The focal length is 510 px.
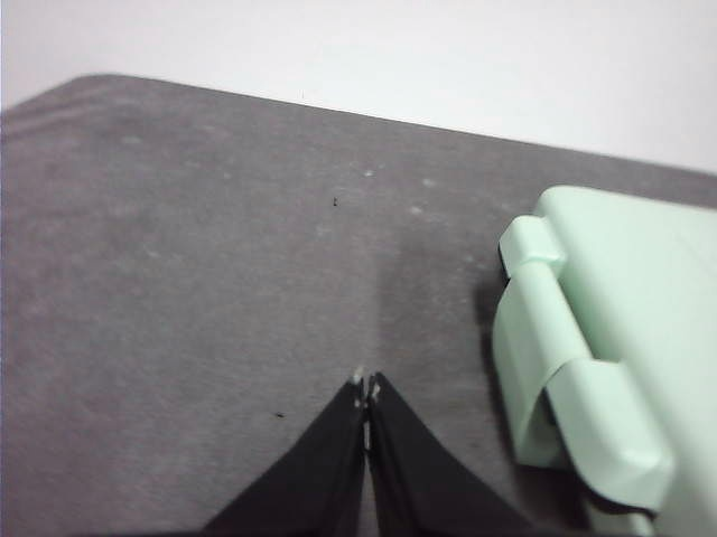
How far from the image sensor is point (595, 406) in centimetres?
18.9

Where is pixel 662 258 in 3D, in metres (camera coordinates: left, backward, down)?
(-0.156, -0.271, -0.005)

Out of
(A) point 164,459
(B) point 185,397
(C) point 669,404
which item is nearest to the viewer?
(C) point 669,404

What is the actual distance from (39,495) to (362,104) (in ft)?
1.933

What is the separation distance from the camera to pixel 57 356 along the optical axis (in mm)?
268

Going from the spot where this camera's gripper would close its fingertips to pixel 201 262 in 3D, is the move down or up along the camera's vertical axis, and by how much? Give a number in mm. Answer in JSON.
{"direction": "up", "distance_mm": 34}

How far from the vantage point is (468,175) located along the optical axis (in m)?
0.571

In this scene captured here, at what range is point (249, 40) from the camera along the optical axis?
2.131ft

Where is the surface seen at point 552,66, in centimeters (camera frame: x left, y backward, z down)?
(-23.8, -65.5, -26.0)

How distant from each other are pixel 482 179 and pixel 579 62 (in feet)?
0.766

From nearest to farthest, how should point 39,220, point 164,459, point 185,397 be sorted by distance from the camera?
point 164,459
point 185,397
point 39,220

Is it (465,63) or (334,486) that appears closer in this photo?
(334,486)

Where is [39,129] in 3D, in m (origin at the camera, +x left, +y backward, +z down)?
(0.318, -0.497, -0.136)

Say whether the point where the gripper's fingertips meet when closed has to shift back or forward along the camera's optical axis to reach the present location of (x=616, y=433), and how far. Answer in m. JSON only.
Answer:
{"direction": "forward", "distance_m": 0.055}

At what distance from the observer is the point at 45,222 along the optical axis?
0.366 meters

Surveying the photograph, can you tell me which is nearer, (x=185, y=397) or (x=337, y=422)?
(x=337, y=422)

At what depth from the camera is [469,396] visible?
0.951 feet

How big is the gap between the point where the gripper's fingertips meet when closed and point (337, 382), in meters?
0.164

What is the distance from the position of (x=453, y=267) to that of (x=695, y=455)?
0.246 m

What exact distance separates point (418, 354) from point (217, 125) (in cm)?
39.3

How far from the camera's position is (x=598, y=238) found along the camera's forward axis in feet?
0.920

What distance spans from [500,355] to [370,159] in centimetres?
32.8

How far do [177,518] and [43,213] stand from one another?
0.271m

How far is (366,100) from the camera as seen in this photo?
68.6 cm

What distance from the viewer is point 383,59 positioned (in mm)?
657

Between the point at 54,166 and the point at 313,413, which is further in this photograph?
the point at 54,166

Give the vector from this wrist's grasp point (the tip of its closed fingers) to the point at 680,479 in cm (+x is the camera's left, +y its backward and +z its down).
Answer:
(-10.0, -4.2, 3.9)
